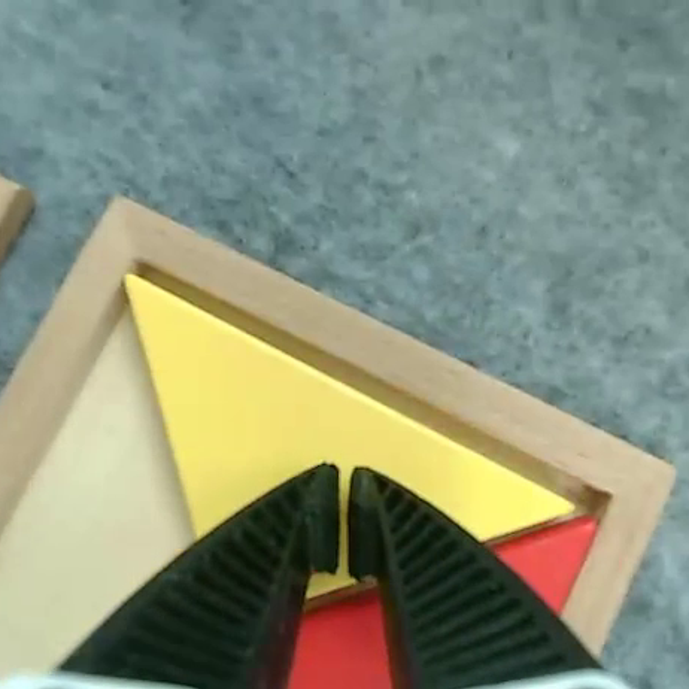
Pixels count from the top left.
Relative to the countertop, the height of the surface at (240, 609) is 4.6 cm.
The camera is 13.7 cm above the countertop.
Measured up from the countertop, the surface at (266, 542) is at 3.4 cm.
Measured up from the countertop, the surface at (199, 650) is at 5.3 cm.
